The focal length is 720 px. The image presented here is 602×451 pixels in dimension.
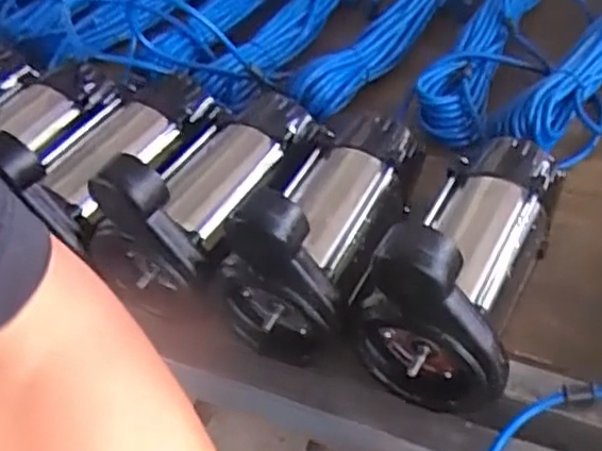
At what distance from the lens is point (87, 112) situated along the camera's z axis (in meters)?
0.827

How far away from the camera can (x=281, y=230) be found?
508 millimetres

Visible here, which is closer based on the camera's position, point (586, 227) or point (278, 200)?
point (278, 200)

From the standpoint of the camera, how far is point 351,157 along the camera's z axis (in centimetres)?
65.4

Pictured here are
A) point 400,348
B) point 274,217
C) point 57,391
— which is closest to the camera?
point 57,391

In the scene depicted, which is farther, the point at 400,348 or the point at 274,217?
the point at 400,348

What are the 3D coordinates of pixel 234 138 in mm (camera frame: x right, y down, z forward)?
(-61, -82, 713)

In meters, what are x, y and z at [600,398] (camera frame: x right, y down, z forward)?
(0.227, 0.131, 0.513)

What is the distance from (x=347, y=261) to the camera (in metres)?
0.583

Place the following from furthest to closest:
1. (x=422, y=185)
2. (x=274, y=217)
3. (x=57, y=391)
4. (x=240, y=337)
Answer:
(x=422, y=185) > (x=240, y=337) > (x=274, y=217) > (x=57, y=391)

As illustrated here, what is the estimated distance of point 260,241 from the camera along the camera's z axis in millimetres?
515

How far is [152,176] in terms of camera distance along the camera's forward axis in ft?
1.849

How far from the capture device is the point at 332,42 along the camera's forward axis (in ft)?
3.264

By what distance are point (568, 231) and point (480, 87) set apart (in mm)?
224

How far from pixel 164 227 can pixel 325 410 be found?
7.59 inches

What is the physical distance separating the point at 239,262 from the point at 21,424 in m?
0.268

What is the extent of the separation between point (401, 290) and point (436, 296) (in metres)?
0.024

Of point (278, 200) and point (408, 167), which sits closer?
point (278, 200)

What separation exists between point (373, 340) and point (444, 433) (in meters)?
0.089

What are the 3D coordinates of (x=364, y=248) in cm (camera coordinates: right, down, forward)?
(5.4, 2.0, 60.9)

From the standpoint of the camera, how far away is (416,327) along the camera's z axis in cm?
47.9

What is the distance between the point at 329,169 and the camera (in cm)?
66.3

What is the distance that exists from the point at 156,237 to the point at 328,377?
17.6 cm
